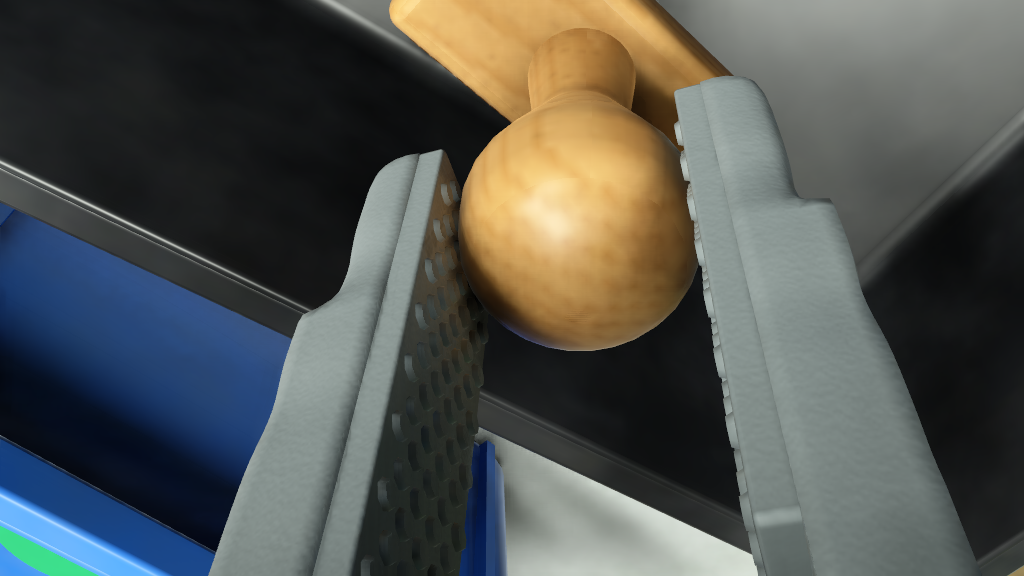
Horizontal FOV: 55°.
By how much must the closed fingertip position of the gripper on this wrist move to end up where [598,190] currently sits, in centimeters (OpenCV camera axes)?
(0.0, 1.1, -3.3)

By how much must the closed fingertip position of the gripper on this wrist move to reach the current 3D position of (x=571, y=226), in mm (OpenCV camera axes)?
(-3, 15, -32)

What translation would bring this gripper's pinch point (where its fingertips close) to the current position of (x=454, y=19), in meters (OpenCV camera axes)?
(-0.019, -0.021, 0.013)

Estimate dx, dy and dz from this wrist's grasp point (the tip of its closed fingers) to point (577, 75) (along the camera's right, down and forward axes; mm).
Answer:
(0, -10, 2)

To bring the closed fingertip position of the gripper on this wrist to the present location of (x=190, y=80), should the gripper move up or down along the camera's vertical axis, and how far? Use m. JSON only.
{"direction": "up", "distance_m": 0.025}

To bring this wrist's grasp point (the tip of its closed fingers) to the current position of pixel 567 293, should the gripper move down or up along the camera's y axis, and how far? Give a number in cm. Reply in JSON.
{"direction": "down", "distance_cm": 2.2}

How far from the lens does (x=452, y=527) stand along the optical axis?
0.101 m

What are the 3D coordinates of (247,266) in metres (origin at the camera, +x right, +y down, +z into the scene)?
(-0.053, -0.004, 0.195)

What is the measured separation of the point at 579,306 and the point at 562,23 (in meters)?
0.062

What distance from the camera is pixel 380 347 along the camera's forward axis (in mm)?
99

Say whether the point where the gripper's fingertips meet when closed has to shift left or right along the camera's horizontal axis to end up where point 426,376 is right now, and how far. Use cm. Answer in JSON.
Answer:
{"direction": "left", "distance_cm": 1.9}

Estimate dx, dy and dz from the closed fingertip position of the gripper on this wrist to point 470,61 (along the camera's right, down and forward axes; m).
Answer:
(-0.016, -0.016, 0.017)

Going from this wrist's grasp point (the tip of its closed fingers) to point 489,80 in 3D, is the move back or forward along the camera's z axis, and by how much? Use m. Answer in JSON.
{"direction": "forward", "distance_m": 0.019}

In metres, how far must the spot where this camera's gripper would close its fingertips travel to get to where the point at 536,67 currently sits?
0.019

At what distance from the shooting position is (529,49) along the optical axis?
159mm

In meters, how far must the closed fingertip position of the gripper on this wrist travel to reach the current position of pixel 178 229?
0.089

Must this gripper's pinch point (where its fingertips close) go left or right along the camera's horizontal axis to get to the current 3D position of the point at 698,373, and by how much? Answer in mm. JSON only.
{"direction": "right", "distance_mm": 39}

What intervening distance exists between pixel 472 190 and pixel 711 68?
6.3 centimetres

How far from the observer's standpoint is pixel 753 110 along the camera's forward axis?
113 mm
